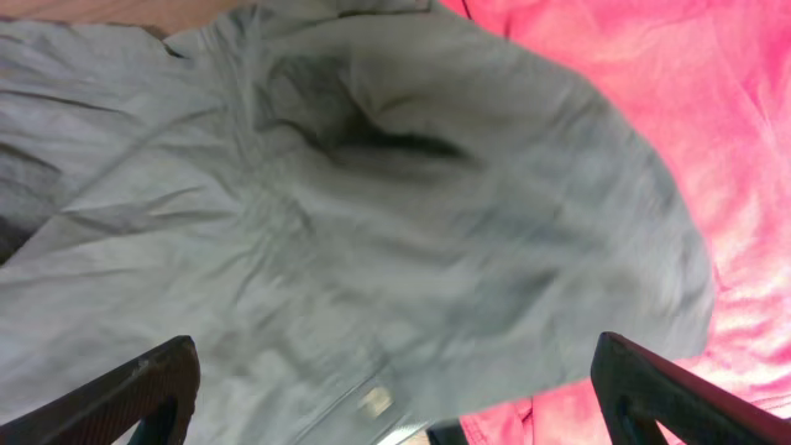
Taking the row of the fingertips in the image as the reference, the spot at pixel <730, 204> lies above it.
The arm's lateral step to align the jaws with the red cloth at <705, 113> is 24.3 cm to the right.
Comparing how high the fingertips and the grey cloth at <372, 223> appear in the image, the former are lower.
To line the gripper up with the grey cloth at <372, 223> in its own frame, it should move 1.6 cm to the left and 5.7 cm down.
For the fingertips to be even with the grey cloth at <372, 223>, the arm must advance 20.6 cm.
